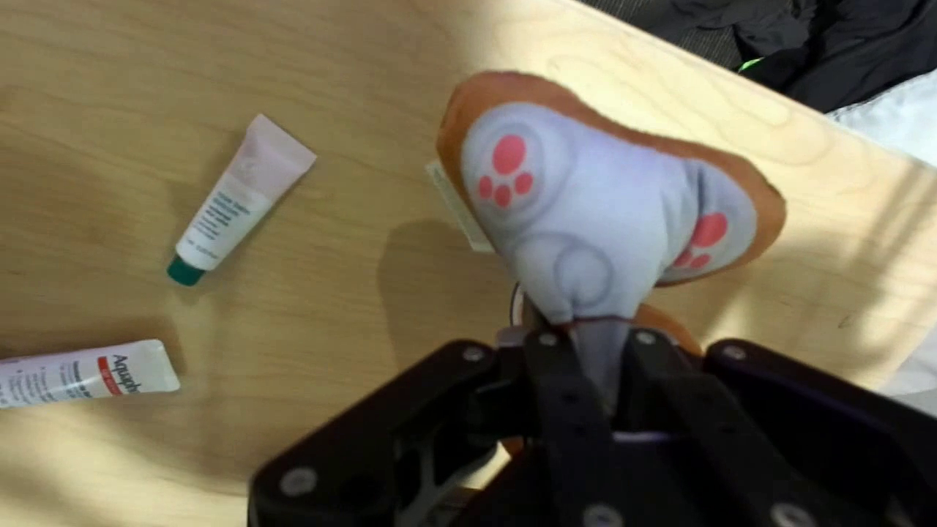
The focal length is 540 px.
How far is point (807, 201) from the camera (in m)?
0.25
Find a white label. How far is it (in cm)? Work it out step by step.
Position in the image: (236, 206)
Opposite edges: (195, 267), (249, 187)
Apparent size = sqrt((249 - 195)^2 + (267 - 187)^2) = 97 px
True size ≈ 3.6 cm
Distance from the camera = focal length * true size / apparent size = 540 * 3.6 / 97 = 20.0 cm
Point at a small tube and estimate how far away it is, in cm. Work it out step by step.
Position in the image: (274, 159)
Opposite edges: (176, 281), (288, 135)
Apparent size = sqrt((288 - 176)^2 + (281 - 135)^2) = 184 px
True size ≈ 7.0 cm
Distance from the camera = focal length * true size / apparent size = 540 * 7.0 / 184 = 20.5 cm
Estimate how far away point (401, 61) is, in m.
0.19
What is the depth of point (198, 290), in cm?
21.8
